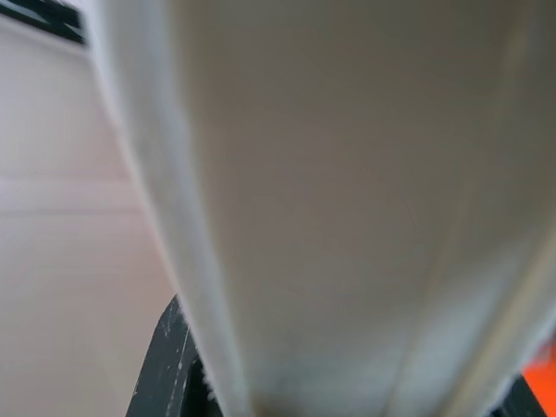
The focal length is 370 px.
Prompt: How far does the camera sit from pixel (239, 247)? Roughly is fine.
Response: The z-distance from the camera to pixel (239, 247) is 2 in.

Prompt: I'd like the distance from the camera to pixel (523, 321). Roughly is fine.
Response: Pixel (523, 321) sits 2 in from the camera.

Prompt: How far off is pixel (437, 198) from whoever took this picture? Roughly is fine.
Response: Pixel (437, 198) sits 2 in from the camera.

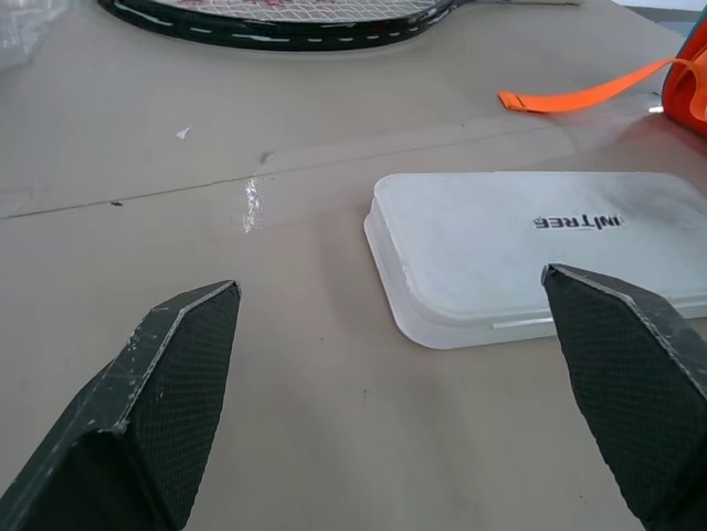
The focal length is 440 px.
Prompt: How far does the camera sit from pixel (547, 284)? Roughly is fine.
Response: The z-distance from the camera to pixel (547, 284) is 4 in.

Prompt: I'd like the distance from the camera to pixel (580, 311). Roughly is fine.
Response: Pixel (580, 311) sits 3 in from the camera.

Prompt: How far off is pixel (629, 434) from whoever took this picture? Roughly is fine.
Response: Pixel (629, 434) sits 3 in from the camera.

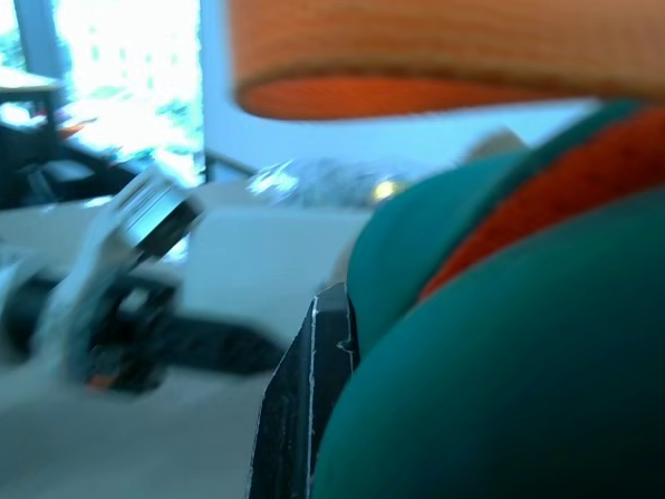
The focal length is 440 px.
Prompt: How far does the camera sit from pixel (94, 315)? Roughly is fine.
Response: The z-distance from the camera to pixel (94, 315) is 9 in.

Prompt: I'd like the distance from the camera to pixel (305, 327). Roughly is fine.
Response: Pixel (305, 327) sits 3 in from the camera.

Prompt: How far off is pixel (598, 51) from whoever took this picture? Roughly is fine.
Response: Pixel (598, 51) sits 3 in from the camera.

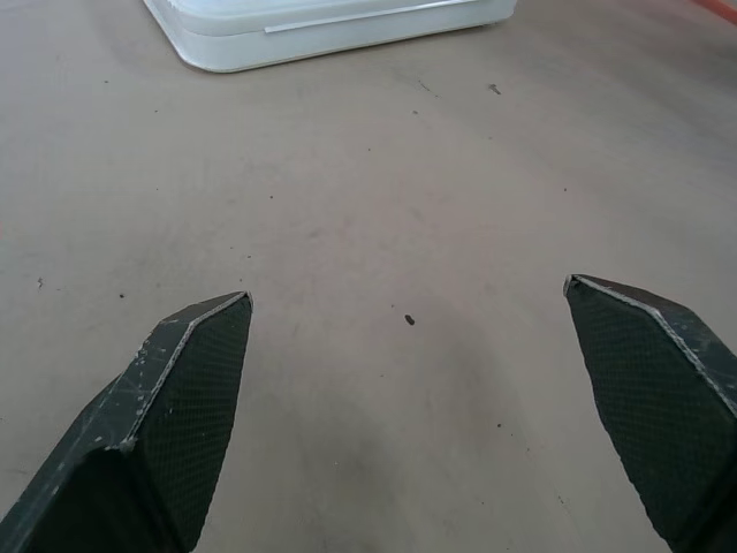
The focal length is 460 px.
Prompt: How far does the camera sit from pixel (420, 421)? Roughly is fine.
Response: The z-distance from the camera to pixel (420, 421) is 5 in.

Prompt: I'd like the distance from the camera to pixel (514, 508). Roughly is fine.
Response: Pixel (514, 508) sits 4 in from the camera.

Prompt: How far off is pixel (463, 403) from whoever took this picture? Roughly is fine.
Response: Pixel (463, 403) sits 5 in from the camera.

